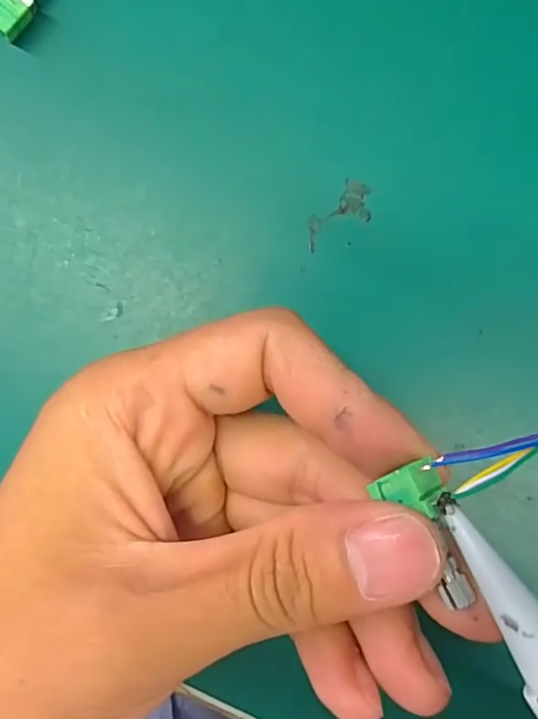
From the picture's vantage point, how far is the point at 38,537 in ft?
0.409

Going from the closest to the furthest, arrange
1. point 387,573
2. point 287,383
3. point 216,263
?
point 387,573 < point 287,383 < point 216,263

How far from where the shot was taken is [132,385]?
0.130 m

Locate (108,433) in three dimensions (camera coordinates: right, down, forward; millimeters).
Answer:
(-34, 16, 127)

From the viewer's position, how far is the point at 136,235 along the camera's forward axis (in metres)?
0.187

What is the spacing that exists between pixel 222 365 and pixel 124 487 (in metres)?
0.033

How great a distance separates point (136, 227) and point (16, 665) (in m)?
0.124

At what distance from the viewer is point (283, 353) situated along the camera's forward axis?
0.429ft

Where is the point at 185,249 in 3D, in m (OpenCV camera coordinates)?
(-0.026, -0.034, 0.187)

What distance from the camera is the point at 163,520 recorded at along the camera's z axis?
0.131 m

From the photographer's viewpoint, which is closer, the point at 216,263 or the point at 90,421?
the point at 90,421

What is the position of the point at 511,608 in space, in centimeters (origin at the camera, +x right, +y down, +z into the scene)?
(4.3, 4.4, 10.4)

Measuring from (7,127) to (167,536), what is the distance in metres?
0.138

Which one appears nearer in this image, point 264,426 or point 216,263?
point 264,426

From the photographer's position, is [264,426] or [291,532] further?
[264,426]

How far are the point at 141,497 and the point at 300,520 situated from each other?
0.035 metres

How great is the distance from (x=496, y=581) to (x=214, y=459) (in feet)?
0.224

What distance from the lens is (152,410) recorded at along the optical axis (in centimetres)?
13.0

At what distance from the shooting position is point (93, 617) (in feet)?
0.371

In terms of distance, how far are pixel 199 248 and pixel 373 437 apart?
0.301ft

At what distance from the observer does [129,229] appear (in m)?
0.187

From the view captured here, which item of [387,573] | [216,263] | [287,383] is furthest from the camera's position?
[216,263]

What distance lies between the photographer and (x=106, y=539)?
12.4cm
